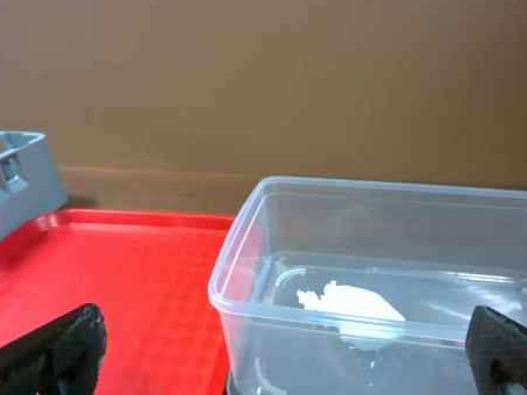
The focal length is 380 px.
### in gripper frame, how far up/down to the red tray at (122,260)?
18.0 centimetres down.

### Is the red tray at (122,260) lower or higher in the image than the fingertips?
Higher.

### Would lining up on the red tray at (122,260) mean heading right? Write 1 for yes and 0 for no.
0

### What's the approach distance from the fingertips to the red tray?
27.2 centimetres.

